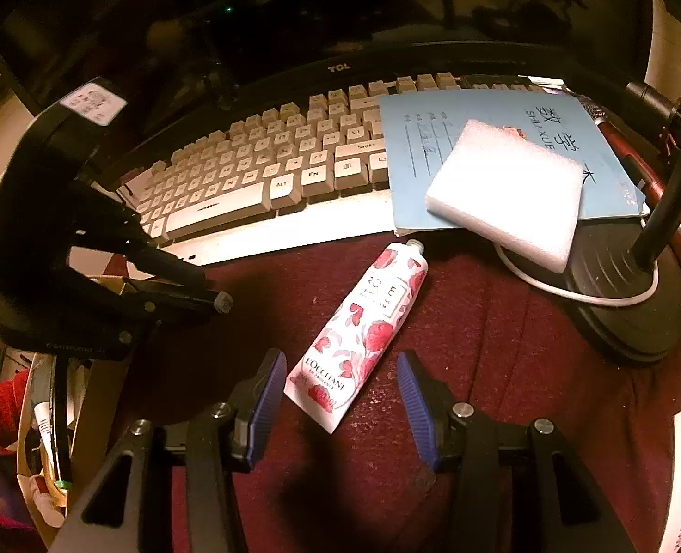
Of point <527, 228> and point <259, 249>, is the latter farther from the camera?
(a) Yes
(b) No
(a)
Of point <424, 264> and point <412, 493>, is the latter farther from the camera?
(a) No
(b) Yes
(a)
Of point <217, 253> and point <217, 386>, is the latter farther from the camera?
(a) No
(b) Yes
(a)
Camera distance of point <156, 405>?
(a) 6.0 in
(b) 9.8 in
(a)
Report the point-to-point distance between point <156, 405> and point <424, 264>.
(a) 7.6 in
(b) 15.1 in
(a)
